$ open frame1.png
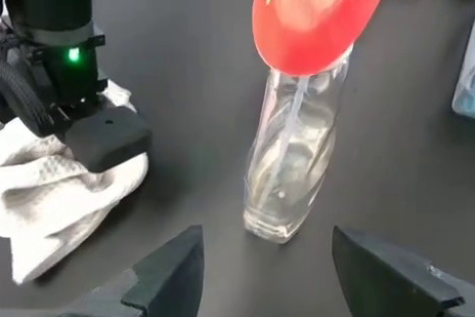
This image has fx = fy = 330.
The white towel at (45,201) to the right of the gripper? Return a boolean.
false
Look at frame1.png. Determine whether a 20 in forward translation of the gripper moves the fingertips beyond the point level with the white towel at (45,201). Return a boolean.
true
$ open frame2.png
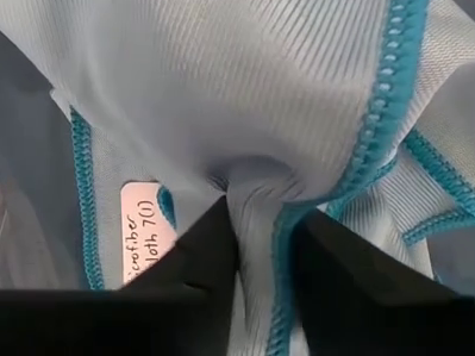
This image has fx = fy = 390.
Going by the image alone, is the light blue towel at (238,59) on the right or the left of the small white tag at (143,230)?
right
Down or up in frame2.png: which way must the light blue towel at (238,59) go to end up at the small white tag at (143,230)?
down
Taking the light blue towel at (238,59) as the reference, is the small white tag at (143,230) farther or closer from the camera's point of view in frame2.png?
farther
